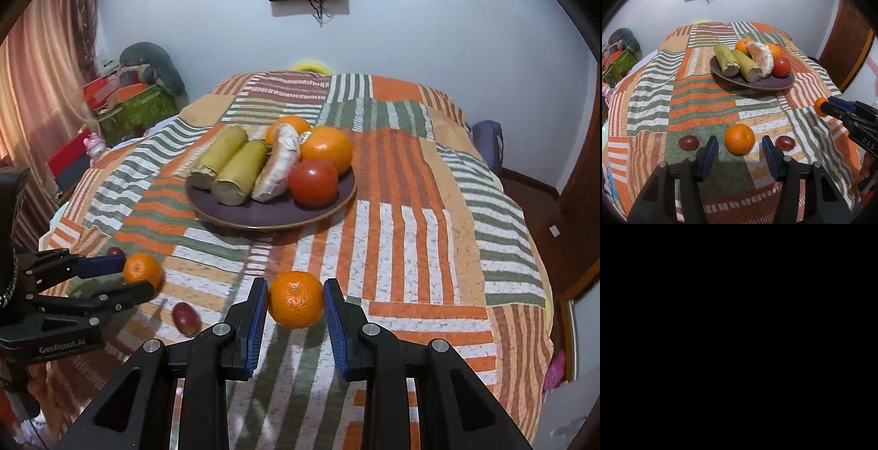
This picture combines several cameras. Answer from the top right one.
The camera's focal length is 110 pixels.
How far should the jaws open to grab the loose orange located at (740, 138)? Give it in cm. approx. 3.6 cm
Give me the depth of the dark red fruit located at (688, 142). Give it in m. approx. 0.119 m
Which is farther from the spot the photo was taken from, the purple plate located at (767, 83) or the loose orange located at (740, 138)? the purple plate
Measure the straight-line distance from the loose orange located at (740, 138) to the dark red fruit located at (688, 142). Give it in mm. approx. 66 mm
